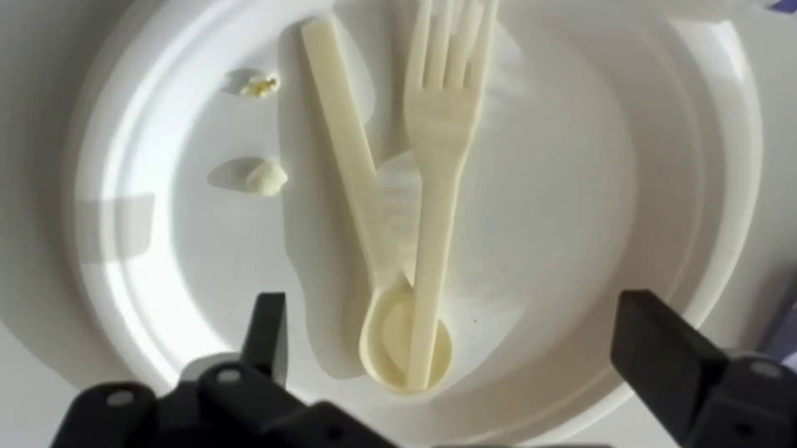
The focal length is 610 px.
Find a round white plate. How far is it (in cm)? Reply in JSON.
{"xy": [614, 168], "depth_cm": 20.6}
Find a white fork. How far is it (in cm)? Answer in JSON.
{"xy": [447, 53], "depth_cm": 18.2}
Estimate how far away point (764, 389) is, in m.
0.11
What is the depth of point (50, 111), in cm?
19.2
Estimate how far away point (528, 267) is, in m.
0.23
